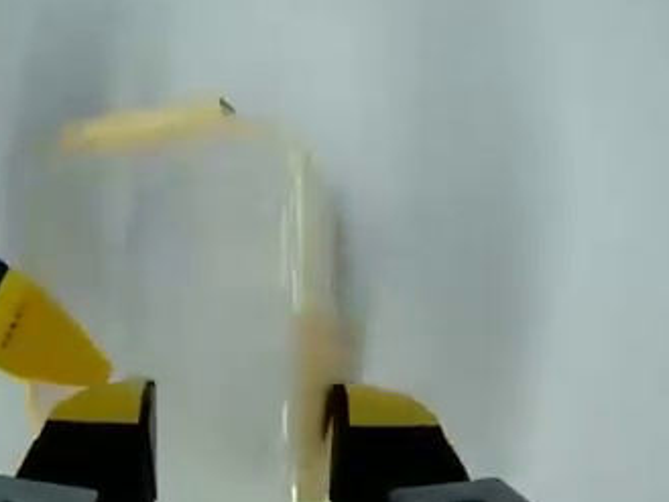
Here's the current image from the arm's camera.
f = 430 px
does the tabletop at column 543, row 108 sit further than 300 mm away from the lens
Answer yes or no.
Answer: No.
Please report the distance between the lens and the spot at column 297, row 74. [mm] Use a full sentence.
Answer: The estimated depth of the spot at column 297, row 74 from the camera is 192 mm.
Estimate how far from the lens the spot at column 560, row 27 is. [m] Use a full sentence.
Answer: The distance between the lens and the spot at column 560, row 27 is 0.173 m.
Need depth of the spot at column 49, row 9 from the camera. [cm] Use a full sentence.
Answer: The range from the camera to the spot at column 49, row 9 is 21.3 cm.
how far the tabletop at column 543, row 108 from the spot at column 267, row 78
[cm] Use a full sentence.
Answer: The 3D distance between the tabletop at column 543, row 108 and the spot at column 267, row 78 comes to 13.5 cm.
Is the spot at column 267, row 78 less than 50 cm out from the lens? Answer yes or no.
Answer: Yes.
